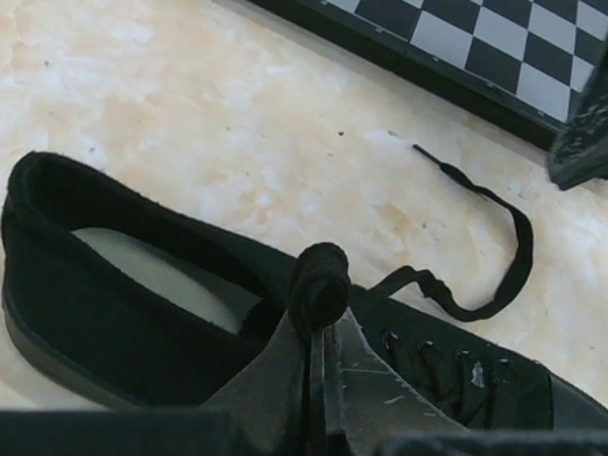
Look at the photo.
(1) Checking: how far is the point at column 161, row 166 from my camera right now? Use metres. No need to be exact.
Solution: 0.28 metres
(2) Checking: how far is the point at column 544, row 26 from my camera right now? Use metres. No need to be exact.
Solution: 0.40 metres
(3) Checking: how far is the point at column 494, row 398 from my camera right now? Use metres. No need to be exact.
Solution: 0.21 metres
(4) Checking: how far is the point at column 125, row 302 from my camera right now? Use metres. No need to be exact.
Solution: 0.18 metres
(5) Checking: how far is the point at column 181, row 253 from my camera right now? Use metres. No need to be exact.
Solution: 0.22 metres
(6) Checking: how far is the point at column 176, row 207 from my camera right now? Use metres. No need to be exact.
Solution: 0.27 metres
